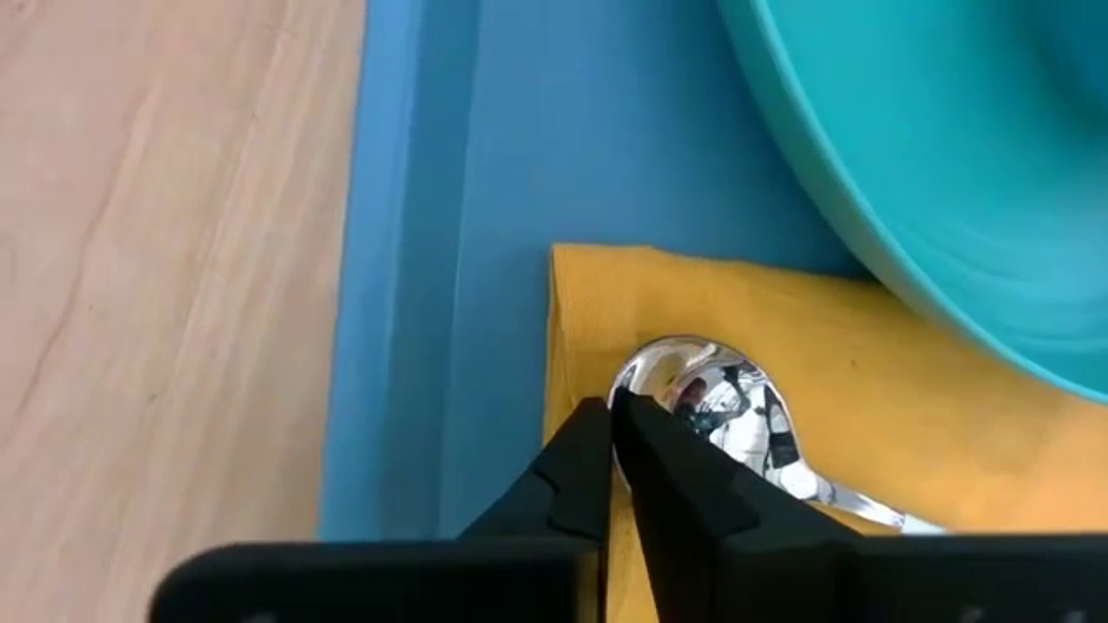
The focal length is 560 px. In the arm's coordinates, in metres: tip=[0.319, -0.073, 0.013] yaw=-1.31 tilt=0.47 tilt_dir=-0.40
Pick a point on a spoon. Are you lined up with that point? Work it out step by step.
Spoon: pixel (727, 407)
Spot straight below the gripper: (591, 407)
Error right in the picture ≈ 0.024 m
Error up in the picture ≈ 0.001 m
Picture right, in the arm's axes = (cos(yaw), sin(yaw)) = (cos(-1.31), sin(-1.31)) = (0.258, -0.966)
Picture up, in the arm's axes = (-sin(yaw), cos(yaw)) = (0.966, 0.258)
Move = error right * picture right + error up * picture up = 0.024 * (0.258, -0.966) + 0.001 * (0.966, 0.258) = (0.007, -0.023) m
Target = tip + move = (0.319, -0.073) + (0.007, -0.023) = (0.326, -0.096) m
Distance to move = sqrt(0.007^2 + (-0.023)^2) = 0.024 m
Lined up (within 0.02 m)? 0.024 >= 0.02, so no
